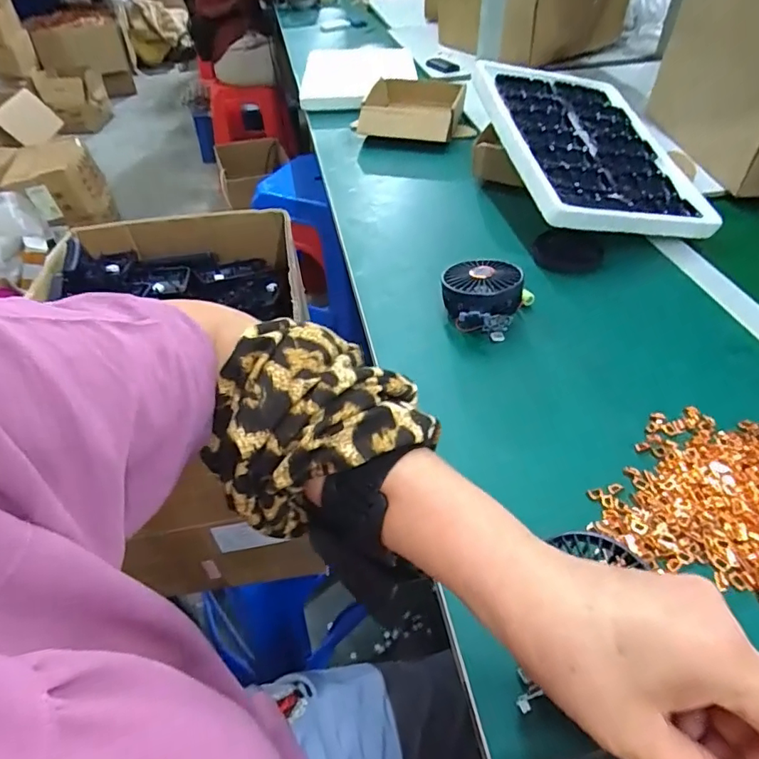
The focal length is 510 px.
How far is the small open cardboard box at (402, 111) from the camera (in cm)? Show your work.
Edge pixels: (361, 105), (461, 115)
Physical size ≈ 19.3 cm
Size in the image = √((461 − 361)² + (115 − 105)²) = 100 px
Depth = focal length × physical size / size in the image = 510 × 19.3 / 100 = 98.4 cm
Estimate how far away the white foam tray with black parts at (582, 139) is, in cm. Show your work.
Edge pixels: (477, 63), (718, 229)
Physical size ≈ 41.0 cm
Size in the image = √((718 − 477)² + (229 − 63)²) = 293 px
Depth = focal length × physical size / size in the image = 510 × 41.0 / 293 = 71.4 cm
